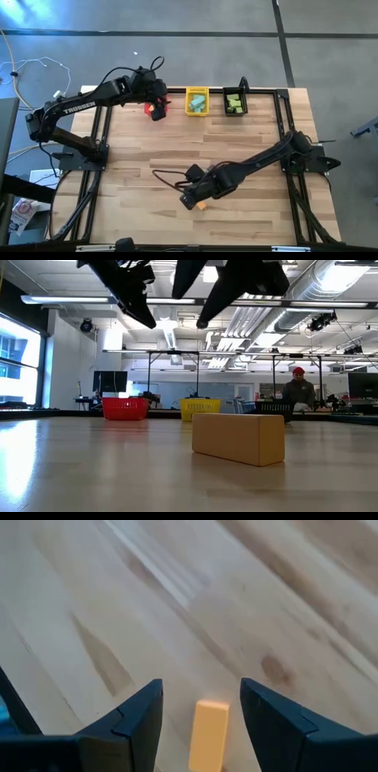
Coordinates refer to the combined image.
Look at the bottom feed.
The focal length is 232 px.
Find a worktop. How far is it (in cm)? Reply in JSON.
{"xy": [249, 604], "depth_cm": 23.3}
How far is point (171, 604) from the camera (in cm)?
25.3
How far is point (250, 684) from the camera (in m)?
0.098
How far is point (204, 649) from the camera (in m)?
0.241
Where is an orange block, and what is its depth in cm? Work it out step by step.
Position in the image: (208, 733)
Endpoints: (190, 735), (226, 740)
Size in the image = sqrt((226 - 190)^2 + (740 - 735)^2) = 36 px
Real size: about 3.1 cm
Distance from the camera = focal length * real size / size in the image = 232 * 3.1 / 36 = 20.0 cm
